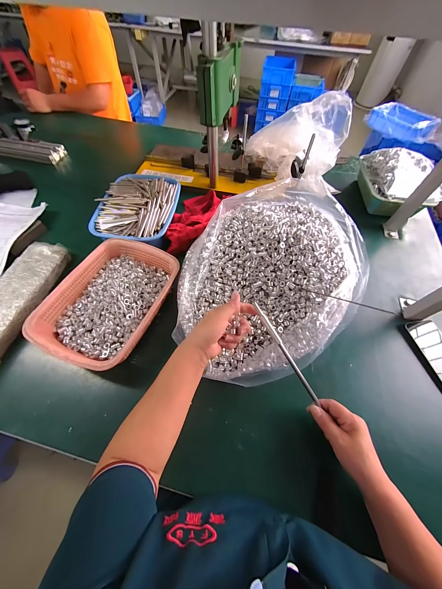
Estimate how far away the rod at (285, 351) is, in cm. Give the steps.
Opposite edges: (253, 303), (320, 405)
Actual size: about 21.4 cm
Apparent size = sqrt((320 - 253)^2 + (405 - 303)^2) = 122 px
Focal length: about 210 px
Depth = focal length * actual size / apparent size = 210 * 21.4 / 122 = 36.8 cm
